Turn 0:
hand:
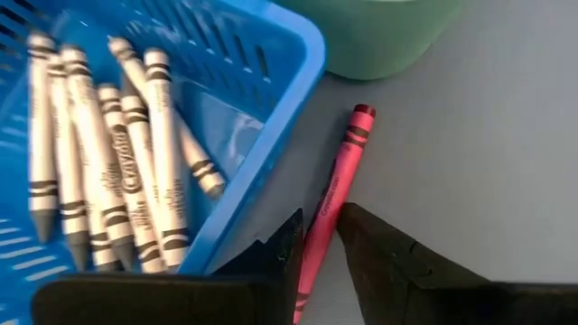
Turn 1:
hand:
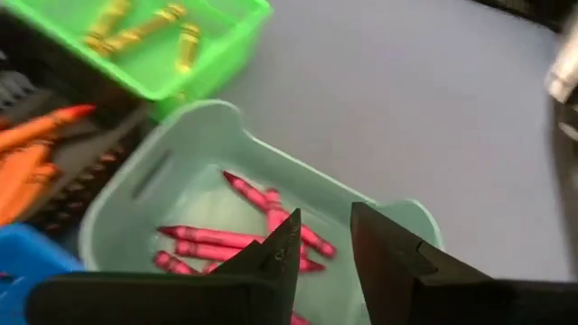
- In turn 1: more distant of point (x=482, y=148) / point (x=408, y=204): point (x=482, y=148)
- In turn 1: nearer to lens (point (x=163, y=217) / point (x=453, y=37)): point (x=163, y=217)
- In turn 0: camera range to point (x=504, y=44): 9.4 cm
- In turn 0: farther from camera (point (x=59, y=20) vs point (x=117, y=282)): point (x=59, y=20)
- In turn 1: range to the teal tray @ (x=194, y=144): 17.4 cm
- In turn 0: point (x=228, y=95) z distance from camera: 11.0 cm
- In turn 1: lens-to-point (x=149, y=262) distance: 16.5 cm
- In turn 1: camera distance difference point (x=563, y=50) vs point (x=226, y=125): 14.8 cm
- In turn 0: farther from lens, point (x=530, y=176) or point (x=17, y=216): point (x=17, y=216)
